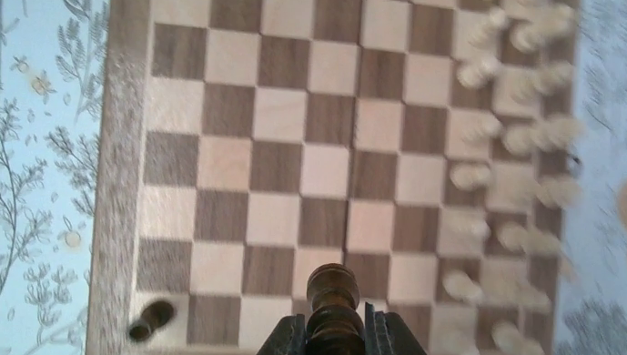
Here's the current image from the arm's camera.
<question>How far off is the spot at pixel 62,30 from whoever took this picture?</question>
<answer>9.9 in.</answer>
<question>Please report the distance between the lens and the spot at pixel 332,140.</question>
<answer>9.2 in.</answer>
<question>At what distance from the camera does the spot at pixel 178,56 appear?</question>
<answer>9.1 in.</answer>
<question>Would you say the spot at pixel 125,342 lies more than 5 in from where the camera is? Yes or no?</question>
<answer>Yes.</answer>
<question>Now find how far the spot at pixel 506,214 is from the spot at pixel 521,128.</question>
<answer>2.2 in.</answer>
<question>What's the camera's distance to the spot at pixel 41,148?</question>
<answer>9.8 in.</answer>
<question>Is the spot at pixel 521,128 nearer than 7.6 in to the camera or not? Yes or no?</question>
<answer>No.</answer>
